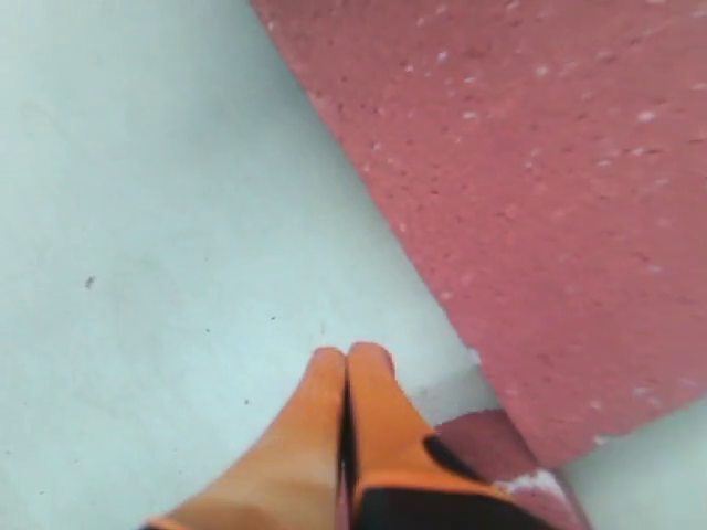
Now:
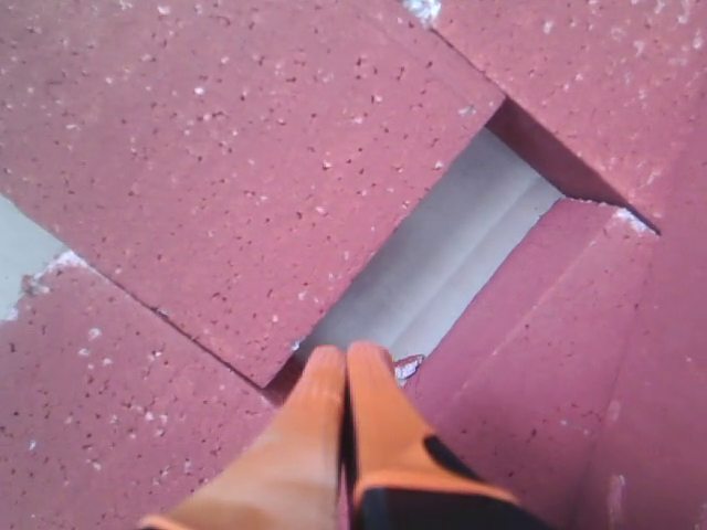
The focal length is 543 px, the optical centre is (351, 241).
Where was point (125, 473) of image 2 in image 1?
out of view
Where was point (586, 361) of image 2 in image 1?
out of view
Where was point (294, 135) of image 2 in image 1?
out of view
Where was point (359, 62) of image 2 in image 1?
out of view
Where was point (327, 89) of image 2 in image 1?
out of view
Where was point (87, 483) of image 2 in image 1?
out of view
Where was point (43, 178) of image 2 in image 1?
[578, 406]
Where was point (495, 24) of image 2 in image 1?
out of view
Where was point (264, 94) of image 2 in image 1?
out of view
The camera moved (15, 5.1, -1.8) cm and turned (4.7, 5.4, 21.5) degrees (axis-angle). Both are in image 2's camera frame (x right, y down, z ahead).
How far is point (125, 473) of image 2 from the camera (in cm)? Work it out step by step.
In image 1: out of view, so can't triangulate
Depth by eye ~ 17.4 cm
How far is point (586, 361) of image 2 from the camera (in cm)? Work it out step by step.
In image 1: out of view, so can't triangulate
Depth by eye ~ 17.7 cm
